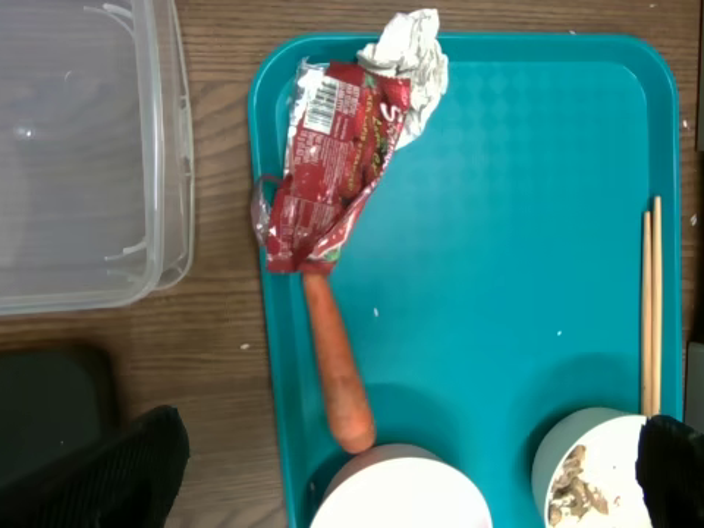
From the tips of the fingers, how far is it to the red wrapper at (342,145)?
230 millimetres

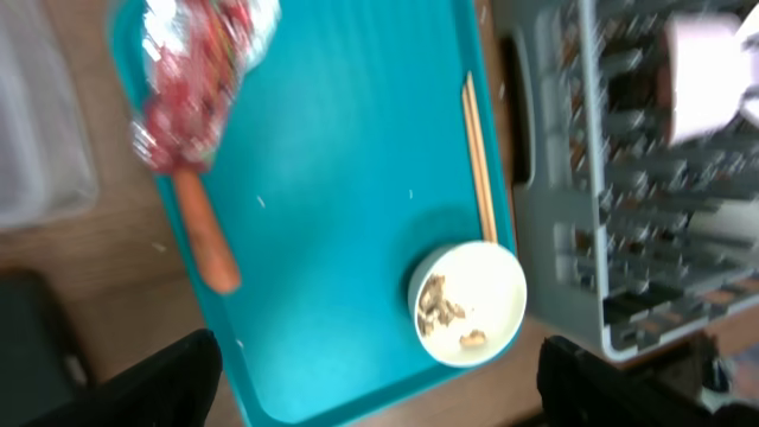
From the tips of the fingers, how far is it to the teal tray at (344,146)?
277 millimetres

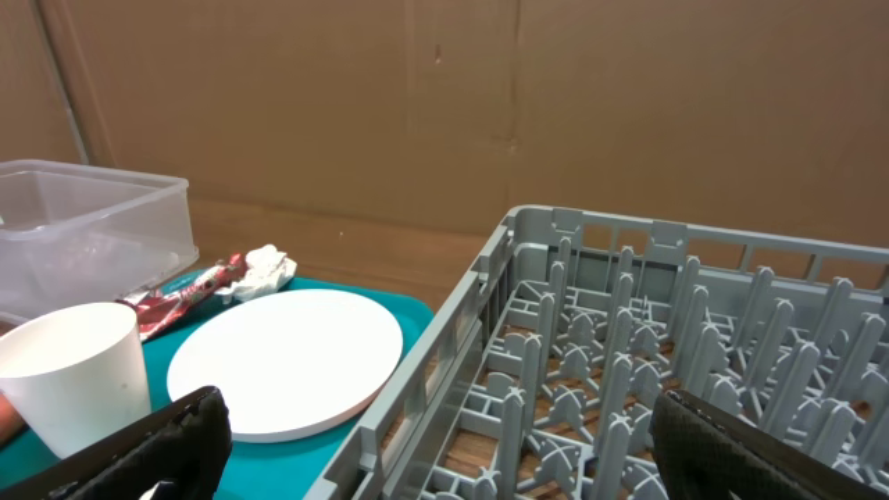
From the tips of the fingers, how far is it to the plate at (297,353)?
340 millimetres

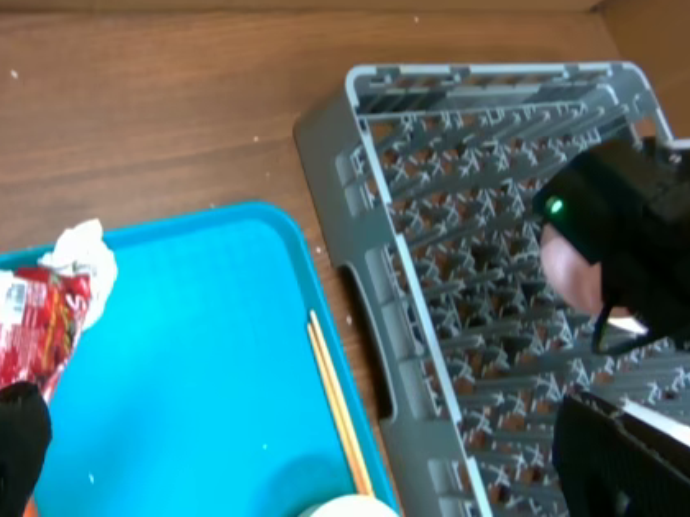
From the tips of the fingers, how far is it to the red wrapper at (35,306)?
356 millimetres

